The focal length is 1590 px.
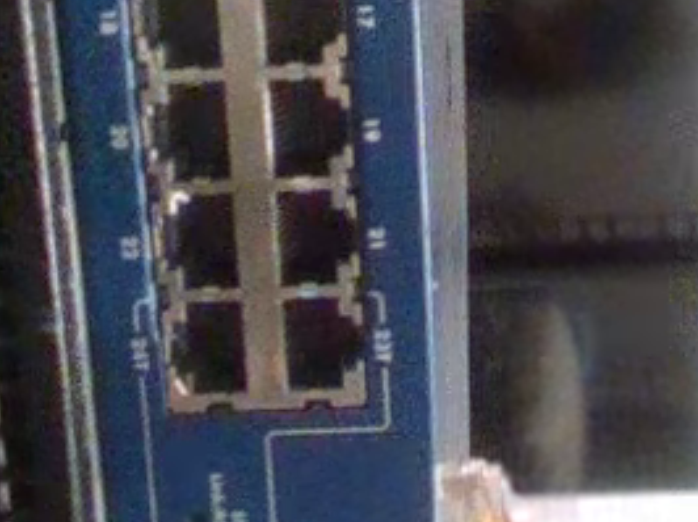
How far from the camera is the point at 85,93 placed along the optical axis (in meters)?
0.204

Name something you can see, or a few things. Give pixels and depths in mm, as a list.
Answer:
- main port block [245,51]: 202 mm
- blue switch [226,473]: 215 mm

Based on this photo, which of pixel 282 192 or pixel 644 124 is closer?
pixel 282 192

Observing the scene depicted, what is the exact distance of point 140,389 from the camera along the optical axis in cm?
21.2

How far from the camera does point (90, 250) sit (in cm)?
20.8

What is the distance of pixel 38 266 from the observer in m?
0.199

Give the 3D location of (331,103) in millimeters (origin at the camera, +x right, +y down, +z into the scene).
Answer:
(-2, -20, 203)

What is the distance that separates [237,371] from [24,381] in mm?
27

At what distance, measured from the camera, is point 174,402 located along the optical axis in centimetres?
21.3

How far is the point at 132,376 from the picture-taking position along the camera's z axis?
8.34 inches

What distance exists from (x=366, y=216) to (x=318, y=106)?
0.015 meters

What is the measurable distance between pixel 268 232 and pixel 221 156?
0.011m

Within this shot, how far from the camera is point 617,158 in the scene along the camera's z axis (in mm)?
931

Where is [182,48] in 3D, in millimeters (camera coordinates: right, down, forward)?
(-20, -26, 202)

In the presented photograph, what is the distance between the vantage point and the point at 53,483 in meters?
0.205

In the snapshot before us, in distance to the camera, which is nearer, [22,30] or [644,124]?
[22,30]
